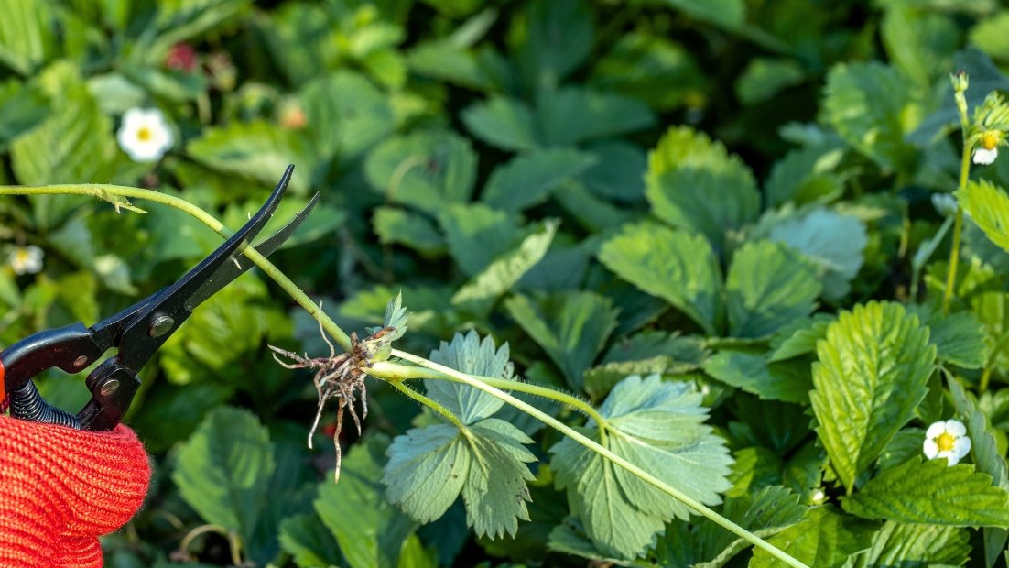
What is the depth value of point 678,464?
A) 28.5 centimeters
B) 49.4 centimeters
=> B)
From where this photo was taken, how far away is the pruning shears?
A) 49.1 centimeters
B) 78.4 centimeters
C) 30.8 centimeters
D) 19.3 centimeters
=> A)
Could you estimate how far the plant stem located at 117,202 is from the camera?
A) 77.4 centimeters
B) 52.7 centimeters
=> B)
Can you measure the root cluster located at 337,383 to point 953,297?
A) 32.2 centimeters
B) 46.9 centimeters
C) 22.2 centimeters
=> C)
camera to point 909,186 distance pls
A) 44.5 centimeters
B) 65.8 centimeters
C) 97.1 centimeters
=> B)
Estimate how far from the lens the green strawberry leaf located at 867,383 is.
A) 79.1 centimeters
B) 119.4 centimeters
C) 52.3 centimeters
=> C)
